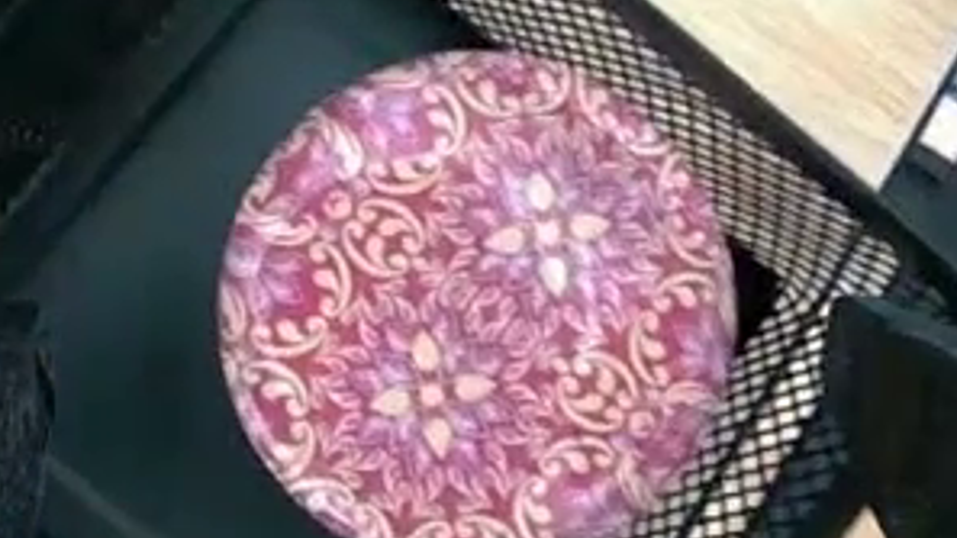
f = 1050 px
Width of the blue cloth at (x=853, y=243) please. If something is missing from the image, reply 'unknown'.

unknown

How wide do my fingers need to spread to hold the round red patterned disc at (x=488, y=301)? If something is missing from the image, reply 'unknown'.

Edge to edge, the round red patterned disc at (x=488, y=301) spans 62 millimetres.

